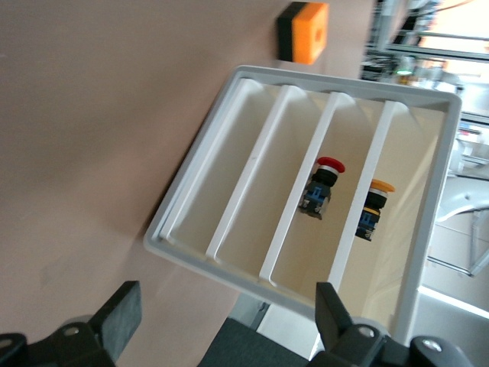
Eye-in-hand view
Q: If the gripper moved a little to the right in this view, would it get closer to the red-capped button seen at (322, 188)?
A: yes
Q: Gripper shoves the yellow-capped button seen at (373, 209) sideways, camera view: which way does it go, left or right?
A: right
